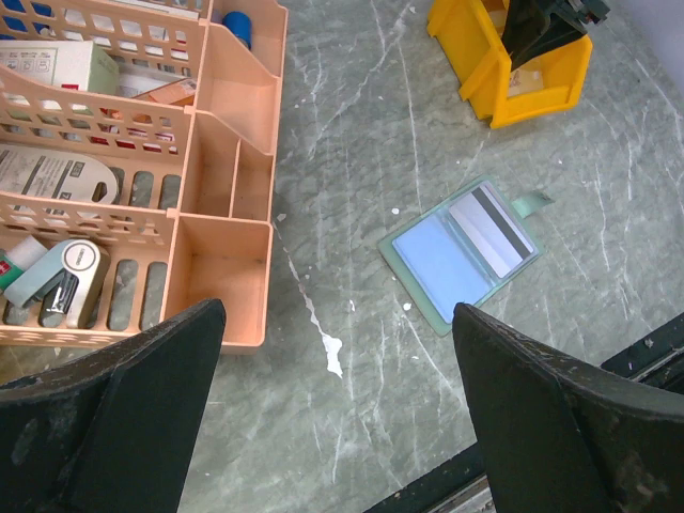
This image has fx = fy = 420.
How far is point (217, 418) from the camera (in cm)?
32.6
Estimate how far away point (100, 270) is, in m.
0.32
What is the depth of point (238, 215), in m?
0.36
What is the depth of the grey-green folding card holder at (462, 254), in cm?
41.6
